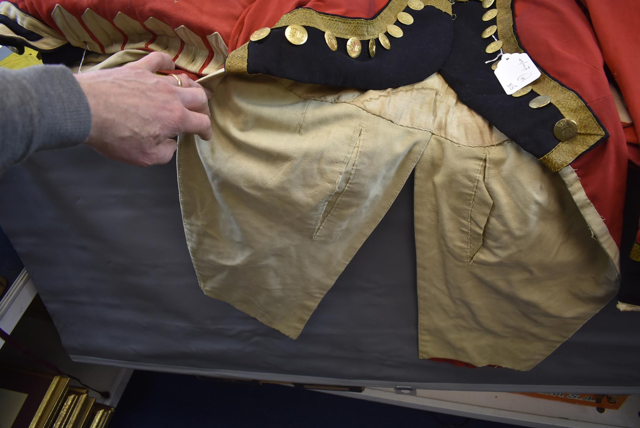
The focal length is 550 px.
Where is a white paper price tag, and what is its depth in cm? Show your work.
Pixel: (516, 71)
Edges: (497, 77), (535, 65)
Span in pixels = sqrt((535 - 497)^2 + (77 - 65)^2) = 40 px
Actual span ≈ 3.7 cm
Distance from the camera = focal length * actual span / span in pixels = 550 * 3.7 / 40 = 50.9 cm
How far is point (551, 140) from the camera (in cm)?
47.4
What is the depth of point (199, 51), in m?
0.551
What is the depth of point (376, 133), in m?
0.502
